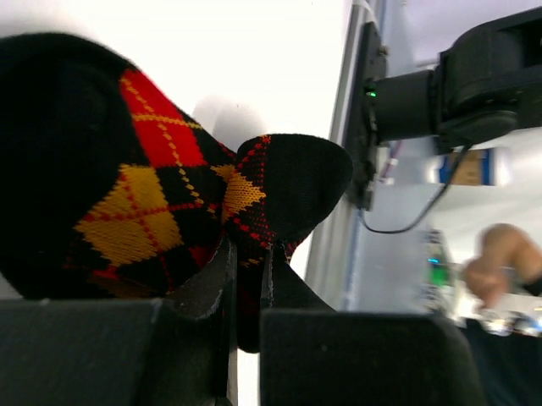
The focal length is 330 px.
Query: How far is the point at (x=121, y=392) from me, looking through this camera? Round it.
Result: 3 cm, roughly.
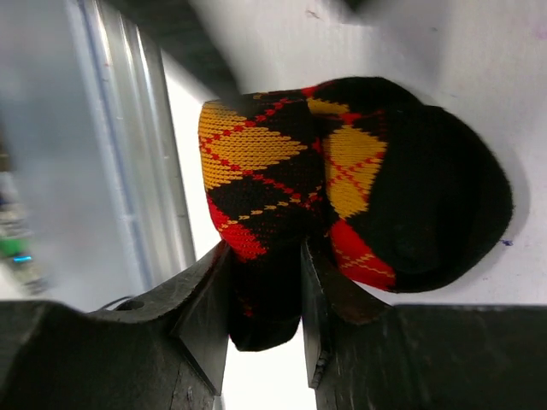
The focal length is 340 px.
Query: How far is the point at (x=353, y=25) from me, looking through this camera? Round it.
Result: 12 cm, roughly.
